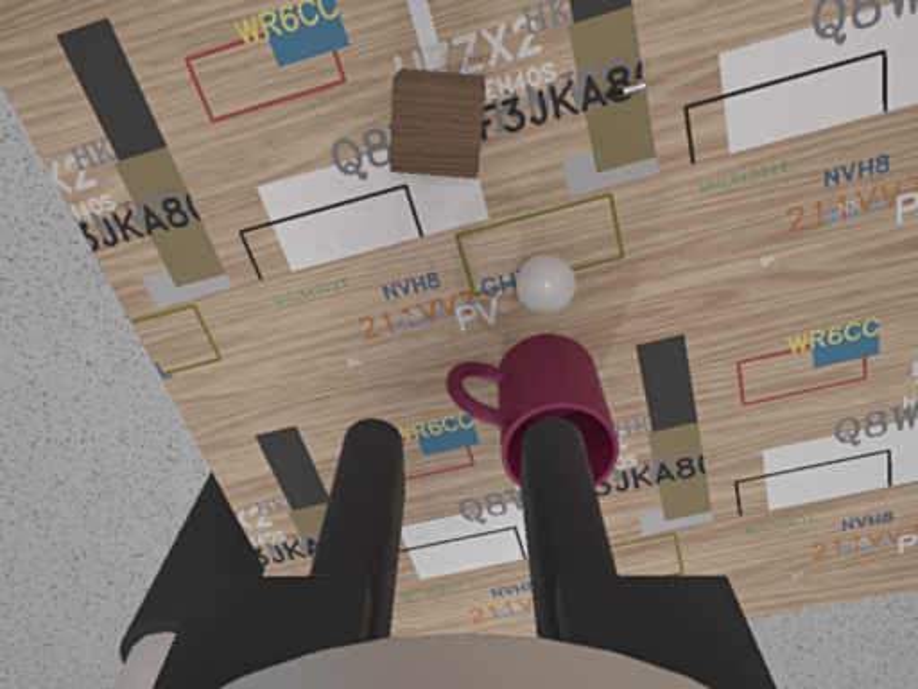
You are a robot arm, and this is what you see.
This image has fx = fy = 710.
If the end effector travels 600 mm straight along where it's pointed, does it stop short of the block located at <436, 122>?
no
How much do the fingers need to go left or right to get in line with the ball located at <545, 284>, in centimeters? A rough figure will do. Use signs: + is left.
-5
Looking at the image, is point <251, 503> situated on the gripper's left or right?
left
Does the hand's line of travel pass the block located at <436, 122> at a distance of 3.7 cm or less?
yes
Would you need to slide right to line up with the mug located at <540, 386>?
yes
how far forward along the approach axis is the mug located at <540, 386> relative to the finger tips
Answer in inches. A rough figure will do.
10
